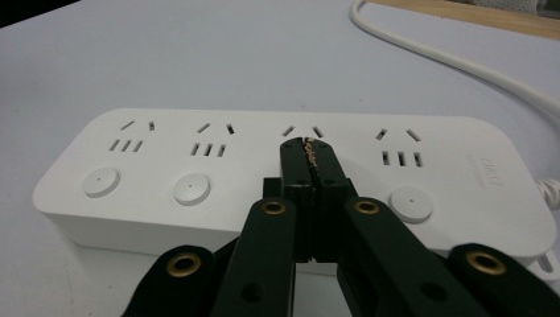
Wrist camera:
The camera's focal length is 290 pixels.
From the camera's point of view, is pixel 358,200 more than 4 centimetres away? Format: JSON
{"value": true}
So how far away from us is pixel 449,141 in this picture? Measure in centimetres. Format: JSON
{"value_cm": 12.1}
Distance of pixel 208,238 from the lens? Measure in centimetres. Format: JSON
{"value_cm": 10.7}
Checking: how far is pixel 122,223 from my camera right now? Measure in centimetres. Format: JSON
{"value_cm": 11.0}
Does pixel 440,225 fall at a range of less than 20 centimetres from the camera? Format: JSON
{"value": true}
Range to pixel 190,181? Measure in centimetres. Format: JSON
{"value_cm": 11.5}
